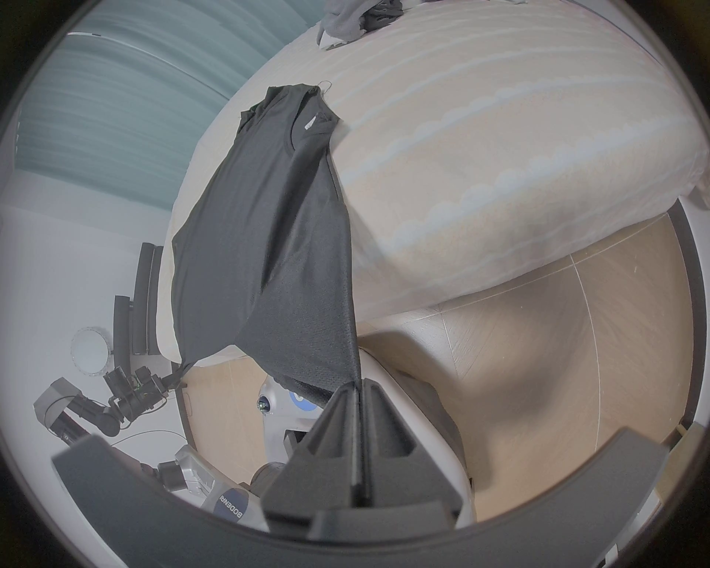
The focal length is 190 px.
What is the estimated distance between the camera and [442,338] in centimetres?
48.3

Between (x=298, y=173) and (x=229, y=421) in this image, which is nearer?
(x=298, y=173)

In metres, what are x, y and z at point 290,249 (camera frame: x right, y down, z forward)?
(-0.063, -0.035, 0.183)

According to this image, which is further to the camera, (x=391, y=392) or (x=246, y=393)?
(x=246, y=393)

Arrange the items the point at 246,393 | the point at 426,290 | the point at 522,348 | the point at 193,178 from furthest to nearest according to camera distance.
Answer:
the point at 246,393 → the point at 193,178 → the point at 522,348 → the point at 426,290

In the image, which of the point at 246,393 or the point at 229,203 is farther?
the point at 246,393

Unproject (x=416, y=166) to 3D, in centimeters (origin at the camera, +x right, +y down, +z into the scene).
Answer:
(5.0, -9.4, 13.5)

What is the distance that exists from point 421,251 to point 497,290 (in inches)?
16.90

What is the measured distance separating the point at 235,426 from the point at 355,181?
1.51 metres

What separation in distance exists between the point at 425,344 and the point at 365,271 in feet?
1.39

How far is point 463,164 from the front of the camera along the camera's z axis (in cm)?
11.7

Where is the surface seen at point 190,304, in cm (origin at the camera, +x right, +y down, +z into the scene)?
(-35.5, 4.3, 33.7)

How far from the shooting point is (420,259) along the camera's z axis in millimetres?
151

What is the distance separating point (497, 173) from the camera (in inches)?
4.15

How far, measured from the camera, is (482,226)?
0.12 metres

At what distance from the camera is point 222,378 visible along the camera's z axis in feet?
3.47

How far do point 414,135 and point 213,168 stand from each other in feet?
1.89

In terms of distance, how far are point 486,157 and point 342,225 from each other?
12.3 centimetres

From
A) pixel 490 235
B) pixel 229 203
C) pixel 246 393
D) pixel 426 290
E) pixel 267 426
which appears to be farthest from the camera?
pixel 246 393

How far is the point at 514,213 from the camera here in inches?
4.51

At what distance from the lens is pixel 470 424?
0.40 meters

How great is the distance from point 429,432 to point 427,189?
368 mm

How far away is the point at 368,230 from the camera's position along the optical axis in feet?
0.50
